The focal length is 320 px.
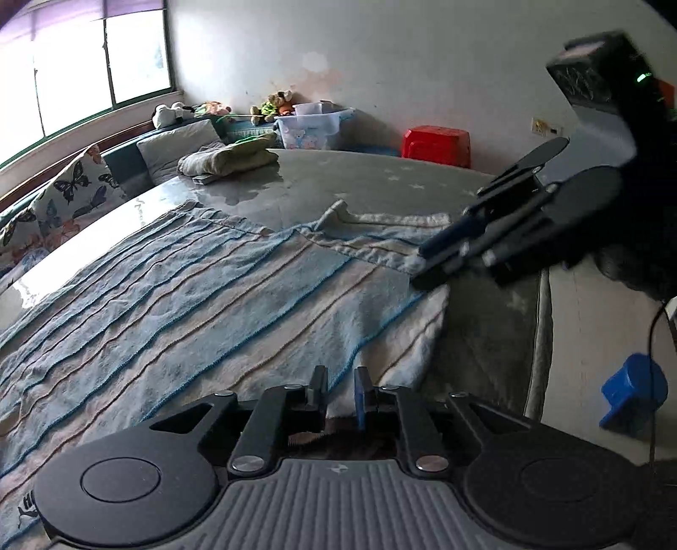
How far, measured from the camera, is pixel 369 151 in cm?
168.5

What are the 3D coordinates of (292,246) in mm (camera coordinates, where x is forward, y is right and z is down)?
(277, -46, -44)

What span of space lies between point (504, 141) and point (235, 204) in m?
1.521

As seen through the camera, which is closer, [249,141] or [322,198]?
[322,198]

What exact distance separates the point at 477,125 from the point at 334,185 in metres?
1.395

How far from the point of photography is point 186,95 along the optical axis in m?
2.254

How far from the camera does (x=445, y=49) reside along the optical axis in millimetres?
1196

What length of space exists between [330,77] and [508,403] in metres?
2.050

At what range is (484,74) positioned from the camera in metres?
1.179

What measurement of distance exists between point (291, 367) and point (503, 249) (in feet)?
0.427

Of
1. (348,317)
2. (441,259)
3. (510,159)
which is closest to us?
(441,259)

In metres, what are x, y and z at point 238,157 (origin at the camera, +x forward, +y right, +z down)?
(0.520, -0.193, -0.255)

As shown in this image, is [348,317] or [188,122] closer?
[348,317]

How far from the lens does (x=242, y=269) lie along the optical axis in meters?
0.262

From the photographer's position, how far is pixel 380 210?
358 millimetres

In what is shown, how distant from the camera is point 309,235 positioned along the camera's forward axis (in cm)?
28.3

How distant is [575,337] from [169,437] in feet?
4.577

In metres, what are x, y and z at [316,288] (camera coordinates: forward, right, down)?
(0.232, -0.020, -0.006)

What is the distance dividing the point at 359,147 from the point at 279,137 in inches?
20.52

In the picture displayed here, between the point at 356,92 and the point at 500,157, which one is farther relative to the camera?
the point at 356,92

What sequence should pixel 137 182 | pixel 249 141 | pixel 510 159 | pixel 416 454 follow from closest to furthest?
1. pixel 416 454
2. pixel 249 141
3. pixel 510 159
4. pixel 137 182

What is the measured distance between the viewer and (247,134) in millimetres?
1949

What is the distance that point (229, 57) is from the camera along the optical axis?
182.4 centimetres
